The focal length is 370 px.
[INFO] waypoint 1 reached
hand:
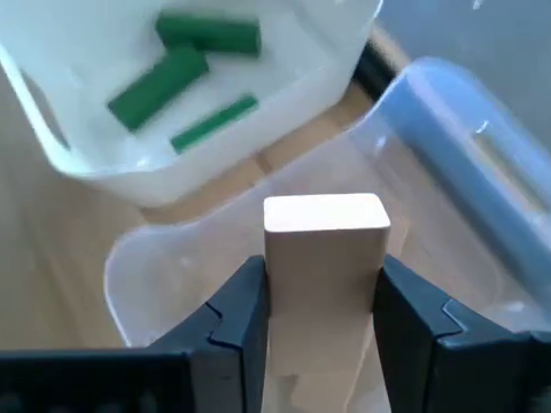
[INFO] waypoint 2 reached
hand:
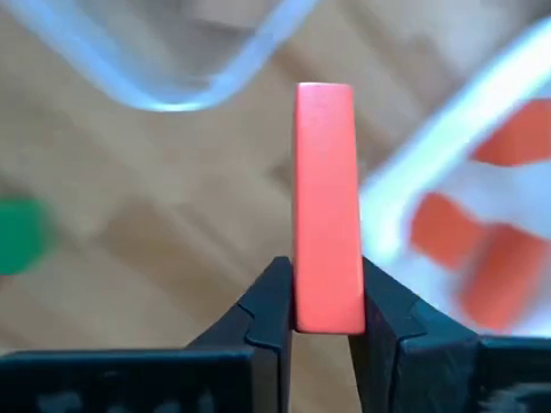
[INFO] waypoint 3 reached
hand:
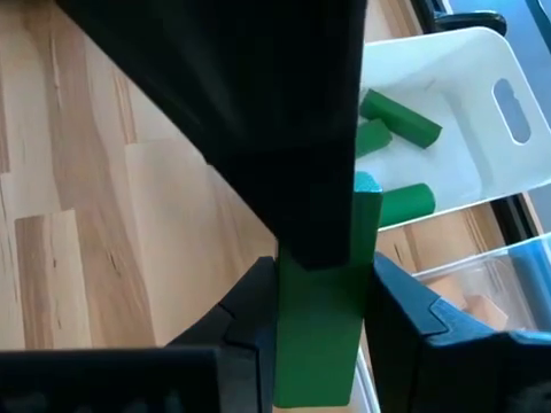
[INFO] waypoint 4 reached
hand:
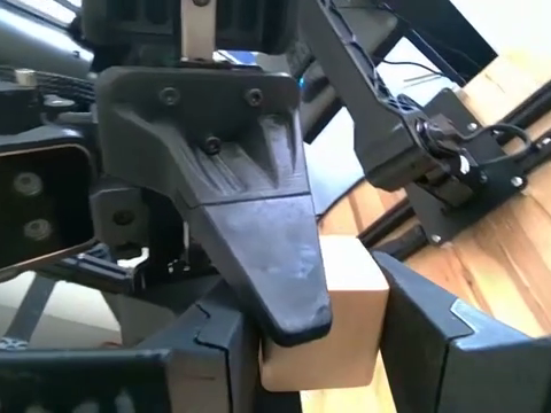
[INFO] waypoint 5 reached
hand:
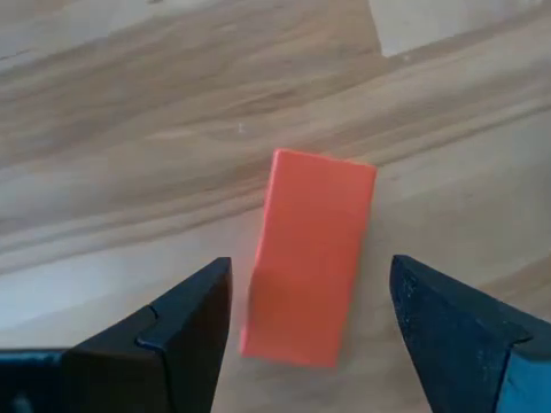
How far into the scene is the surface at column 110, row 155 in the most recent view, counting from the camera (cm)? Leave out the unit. 11.8
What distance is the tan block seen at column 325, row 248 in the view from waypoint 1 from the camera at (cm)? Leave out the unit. 8.7
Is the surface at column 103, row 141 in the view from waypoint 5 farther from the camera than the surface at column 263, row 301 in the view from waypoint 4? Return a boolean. true
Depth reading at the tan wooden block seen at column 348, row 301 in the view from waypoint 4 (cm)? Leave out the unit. 8.2
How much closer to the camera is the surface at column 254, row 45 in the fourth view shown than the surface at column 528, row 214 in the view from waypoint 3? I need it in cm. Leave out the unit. 20.7
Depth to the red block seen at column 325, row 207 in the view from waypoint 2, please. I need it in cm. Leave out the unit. 8.4
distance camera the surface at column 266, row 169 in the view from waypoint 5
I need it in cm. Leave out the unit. 11.9
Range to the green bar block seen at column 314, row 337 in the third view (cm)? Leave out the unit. 10.8
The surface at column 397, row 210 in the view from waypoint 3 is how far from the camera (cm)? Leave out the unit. 30.5
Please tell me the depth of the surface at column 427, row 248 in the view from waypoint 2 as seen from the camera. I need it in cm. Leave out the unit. 19.9
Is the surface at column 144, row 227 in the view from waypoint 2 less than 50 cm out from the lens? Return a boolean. true
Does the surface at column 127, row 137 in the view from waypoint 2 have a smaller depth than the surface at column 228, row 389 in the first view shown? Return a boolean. false
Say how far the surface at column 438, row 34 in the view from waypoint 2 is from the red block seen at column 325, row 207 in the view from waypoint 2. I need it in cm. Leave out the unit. 16.5
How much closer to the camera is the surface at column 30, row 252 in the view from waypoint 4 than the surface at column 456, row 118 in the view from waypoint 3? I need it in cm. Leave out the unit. 23.6
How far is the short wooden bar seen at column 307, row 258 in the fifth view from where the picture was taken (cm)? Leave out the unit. 10.1
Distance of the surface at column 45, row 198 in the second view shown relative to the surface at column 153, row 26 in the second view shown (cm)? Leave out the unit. 10.4
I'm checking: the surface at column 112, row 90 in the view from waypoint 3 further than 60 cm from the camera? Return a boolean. false
